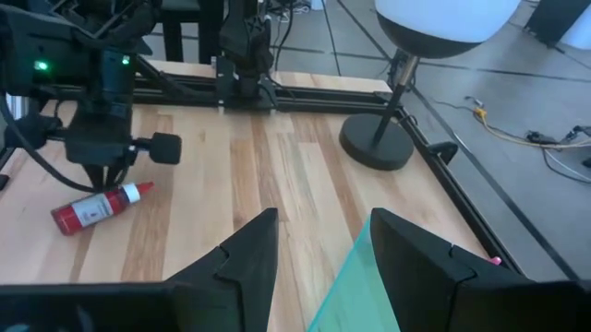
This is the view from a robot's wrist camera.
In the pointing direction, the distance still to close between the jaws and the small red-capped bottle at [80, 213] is 22.6 centimetres.
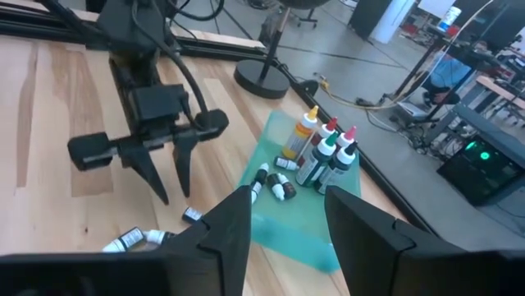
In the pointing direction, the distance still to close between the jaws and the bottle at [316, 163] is 31.6 centimetres.
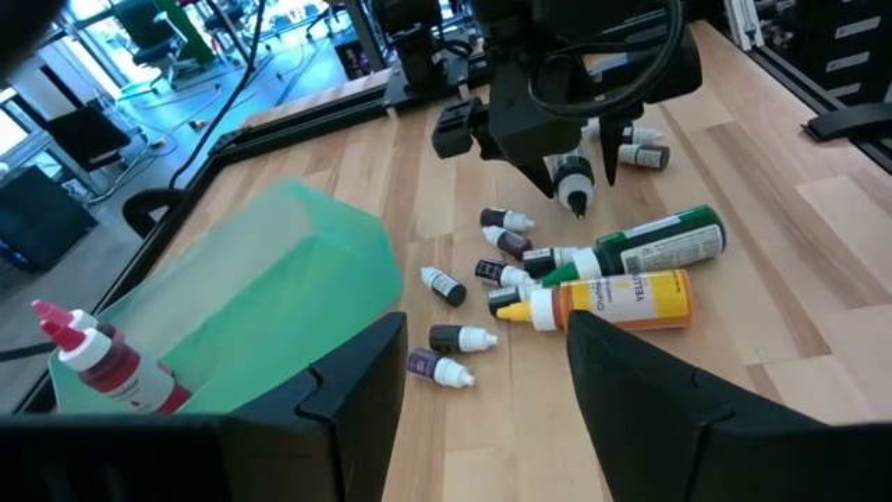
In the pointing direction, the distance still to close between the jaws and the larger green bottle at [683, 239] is 18.1 centimetres.
